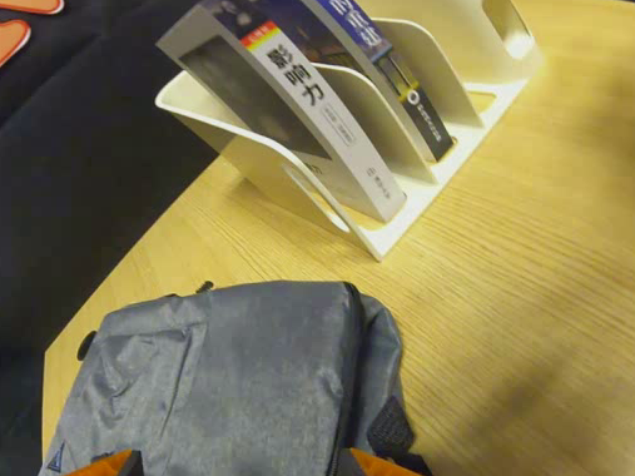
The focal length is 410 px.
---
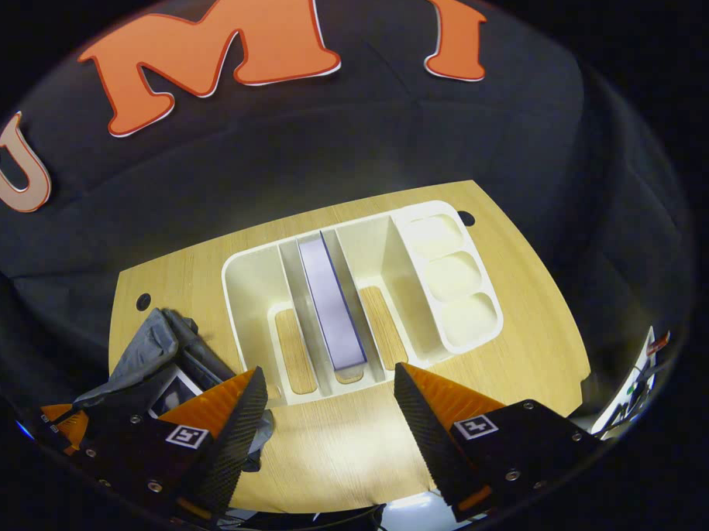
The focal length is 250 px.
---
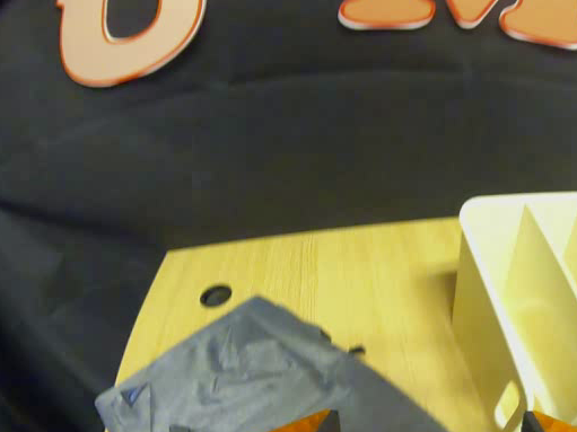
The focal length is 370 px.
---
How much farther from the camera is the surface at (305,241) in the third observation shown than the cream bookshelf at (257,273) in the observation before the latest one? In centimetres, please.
30.6 cm

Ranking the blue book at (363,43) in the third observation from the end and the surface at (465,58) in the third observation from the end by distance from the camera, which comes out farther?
the surface at (465,58) in the third observation from the end

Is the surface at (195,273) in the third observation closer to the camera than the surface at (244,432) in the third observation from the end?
no

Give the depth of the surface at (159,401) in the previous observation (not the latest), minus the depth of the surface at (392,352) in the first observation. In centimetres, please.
6.1 cm

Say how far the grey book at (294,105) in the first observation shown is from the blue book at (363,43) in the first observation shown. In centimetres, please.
around 9.4 cm

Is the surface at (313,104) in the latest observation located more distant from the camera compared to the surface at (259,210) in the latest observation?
no

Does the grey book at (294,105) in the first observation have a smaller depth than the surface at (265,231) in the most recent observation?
yes

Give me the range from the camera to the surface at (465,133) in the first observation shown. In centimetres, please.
around 37.8 cm

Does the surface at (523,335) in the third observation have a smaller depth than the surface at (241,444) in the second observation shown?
no

